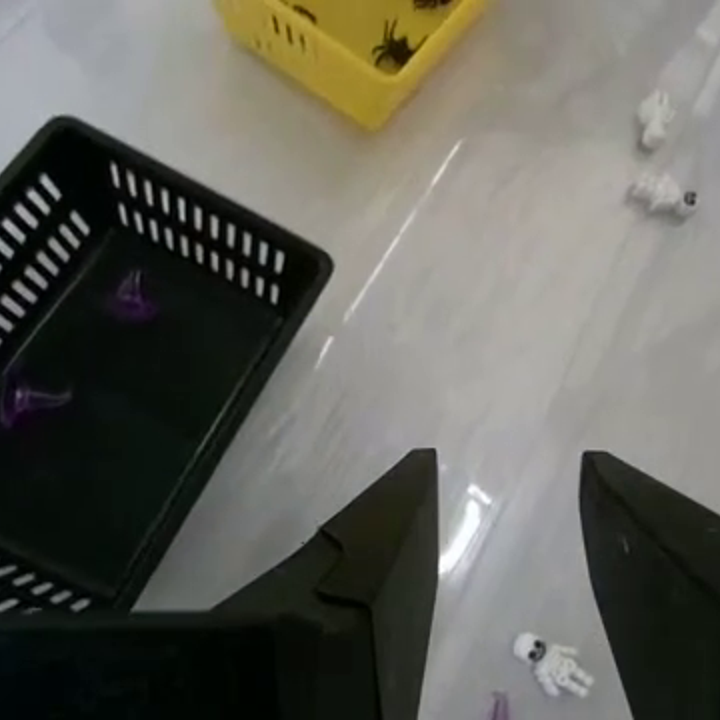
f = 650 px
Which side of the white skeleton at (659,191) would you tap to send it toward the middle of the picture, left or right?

Right.

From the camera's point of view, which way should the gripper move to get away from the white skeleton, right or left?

Left.

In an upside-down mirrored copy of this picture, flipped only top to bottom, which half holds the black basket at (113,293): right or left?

Left.

